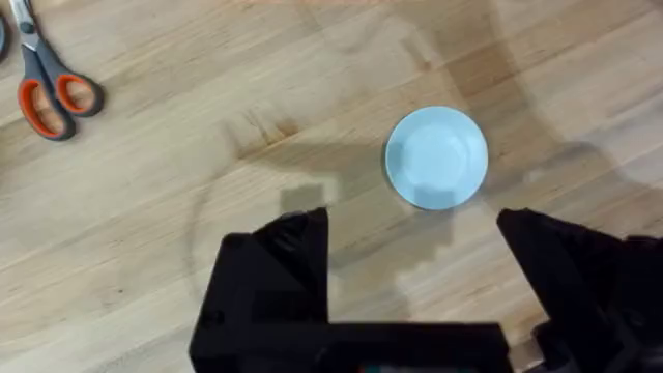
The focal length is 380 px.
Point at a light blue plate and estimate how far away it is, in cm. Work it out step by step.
Position in the image: (436, 151)
Edges: (385, 158), (487, 158)
Span in the image = 487 − 385 = 102 px
Real span ≈ 11.4 cm
Distance = focal length × real span / span in the image = 380 × 11.4 / 102 = 42.5 cm
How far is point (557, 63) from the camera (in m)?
0.43
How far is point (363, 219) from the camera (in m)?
0.42
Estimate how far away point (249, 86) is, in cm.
41.4
